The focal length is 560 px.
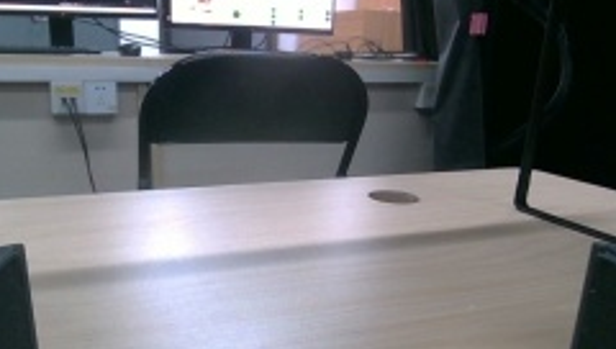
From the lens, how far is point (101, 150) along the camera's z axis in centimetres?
150.2

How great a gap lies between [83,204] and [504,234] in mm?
371

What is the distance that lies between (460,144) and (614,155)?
0.366 meters

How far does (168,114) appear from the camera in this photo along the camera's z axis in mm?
1014

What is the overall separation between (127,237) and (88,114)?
1170mm

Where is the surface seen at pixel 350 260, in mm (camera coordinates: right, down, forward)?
(29, 62, 400)

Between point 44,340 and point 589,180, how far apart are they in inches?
60.90

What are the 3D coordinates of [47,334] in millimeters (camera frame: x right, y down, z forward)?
(-133, 82, 266)

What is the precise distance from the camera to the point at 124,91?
1496mm

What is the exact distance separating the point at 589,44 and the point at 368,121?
661 millimetres

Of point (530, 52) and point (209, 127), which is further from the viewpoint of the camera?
point (530, 52)

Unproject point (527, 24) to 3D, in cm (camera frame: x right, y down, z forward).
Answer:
(57.1, -39.1, 157.9)

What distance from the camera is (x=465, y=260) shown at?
41.7cm

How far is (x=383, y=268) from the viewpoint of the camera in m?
0.390

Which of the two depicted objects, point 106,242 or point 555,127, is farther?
point 555,127

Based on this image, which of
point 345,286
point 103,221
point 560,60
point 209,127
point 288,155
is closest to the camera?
point 345,286

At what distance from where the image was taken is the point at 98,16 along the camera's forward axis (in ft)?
5.836

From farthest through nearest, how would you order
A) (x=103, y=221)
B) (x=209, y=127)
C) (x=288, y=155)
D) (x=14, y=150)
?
(x=288, y=155) → (x=14, y=150) → (x=209, y=127) → (x=103, y=221)

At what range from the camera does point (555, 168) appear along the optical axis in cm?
160.6

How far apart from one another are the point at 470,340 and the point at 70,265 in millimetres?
251

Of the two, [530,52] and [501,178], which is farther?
[530,52]

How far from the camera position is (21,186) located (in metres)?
1.425

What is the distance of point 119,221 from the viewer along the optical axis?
1.468 ft
